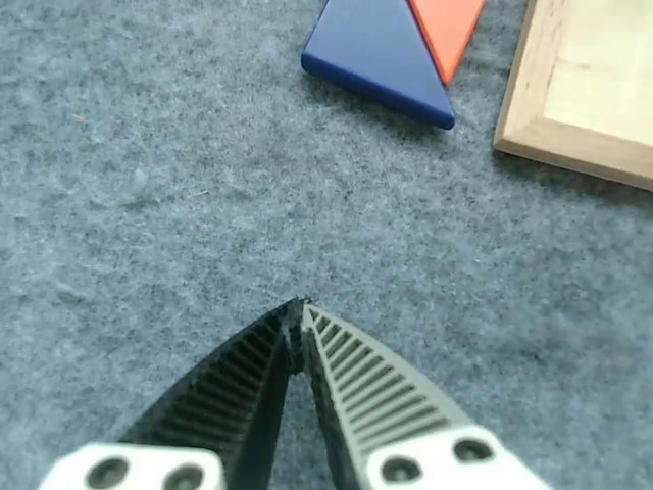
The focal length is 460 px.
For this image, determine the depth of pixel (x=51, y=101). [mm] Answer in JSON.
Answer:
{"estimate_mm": 140}
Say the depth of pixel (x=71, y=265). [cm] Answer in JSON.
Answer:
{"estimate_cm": 14}
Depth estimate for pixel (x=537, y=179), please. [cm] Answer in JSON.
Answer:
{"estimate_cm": 13}
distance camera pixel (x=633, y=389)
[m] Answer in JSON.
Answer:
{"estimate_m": 0.13}
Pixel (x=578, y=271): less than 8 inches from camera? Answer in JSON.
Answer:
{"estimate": true}
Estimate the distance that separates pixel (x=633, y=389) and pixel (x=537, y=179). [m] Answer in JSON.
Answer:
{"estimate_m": 0.06}
